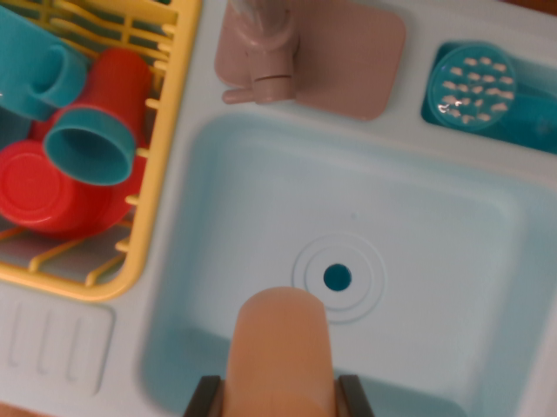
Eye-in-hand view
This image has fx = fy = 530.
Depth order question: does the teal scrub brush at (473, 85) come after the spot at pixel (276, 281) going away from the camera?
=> no
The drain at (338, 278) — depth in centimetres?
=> about 34.0 cm
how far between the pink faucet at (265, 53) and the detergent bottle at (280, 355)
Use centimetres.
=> about 12.5 cm
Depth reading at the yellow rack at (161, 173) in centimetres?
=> about 26.9 cm
